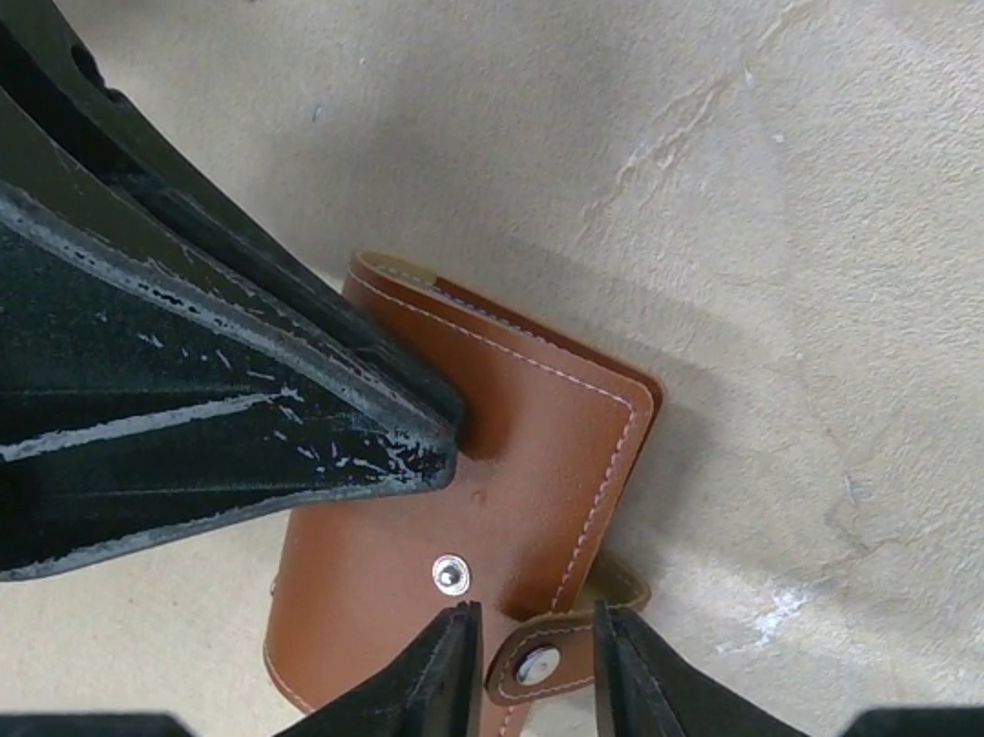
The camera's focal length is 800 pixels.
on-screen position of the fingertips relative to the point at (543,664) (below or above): above
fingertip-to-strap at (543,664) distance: 0.018 m
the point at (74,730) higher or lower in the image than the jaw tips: lower
